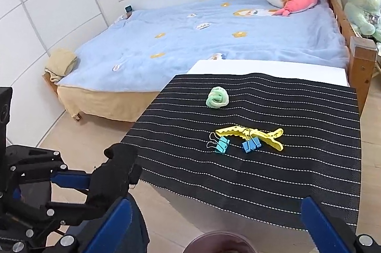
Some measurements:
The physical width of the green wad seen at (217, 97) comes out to 4cm.
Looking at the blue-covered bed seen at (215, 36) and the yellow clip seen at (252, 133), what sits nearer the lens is the yellow clip.
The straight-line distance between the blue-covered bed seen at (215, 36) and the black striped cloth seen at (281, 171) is 79cm.
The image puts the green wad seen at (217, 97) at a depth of 37cm.
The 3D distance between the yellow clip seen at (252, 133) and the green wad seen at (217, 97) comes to 11cm.
